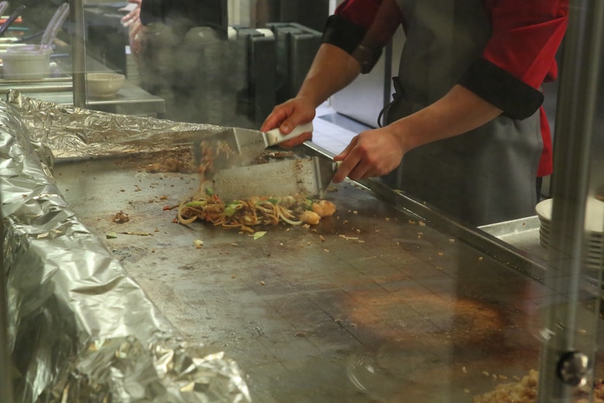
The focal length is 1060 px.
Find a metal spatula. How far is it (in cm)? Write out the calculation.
Location: (240, 145)
Edges: (192, 151), (311, 131)
Apparent span = sqrt((311 - 192)^2 + (151 - 131)^2) = 121 px
True span ≈ 30.9 cm
Depth = focal length * true span / apparent span = 1060 * 30.9 / 121 = 270.7 cm
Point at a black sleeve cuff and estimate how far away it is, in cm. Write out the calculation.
Location: (502, 89)
Edges: (467, 70), (537, 108)
Apparent span = sqrt((537 - 467)^2 + (108 - 70)^2) = 80 px
True span ≈ 19.4 cm
Depth = focal length * true span / apparent span = 1060 * 19.4 / 80 = 257.1 cm
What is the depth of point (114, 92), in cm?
332.7
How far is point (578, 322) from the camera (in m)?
1.52
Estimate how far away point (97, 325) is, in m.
1.72
